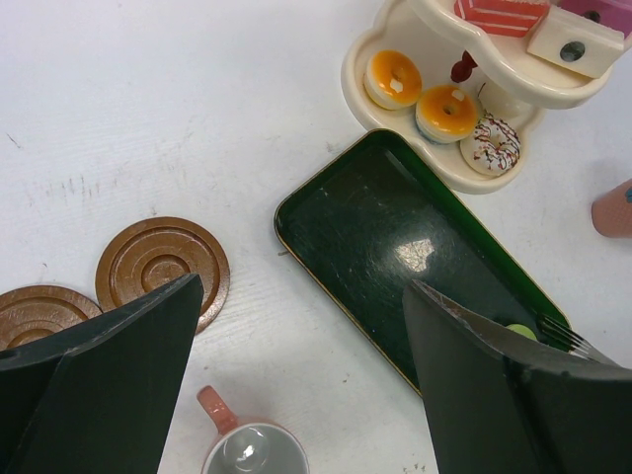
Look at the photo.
Which object is farther from the gripper's fingertips in 3D space, the pink cup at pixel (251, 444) or the dark green tray at pixel (373, 224)?
A. the dark green tray B. the pink cup

A

Tell me: right or left, which direction moves the gripper toward the white sprinkled donut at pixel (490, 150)?
A. left B. right

B

Ignoring left and right, is the white sprinkled donut up or down from the pink cup in the picture?
A. down B. up

B

Advancing 20 centimeters: do the gripper fingertips stop short of the white sprinkled donut?
A. No B. Yes

B

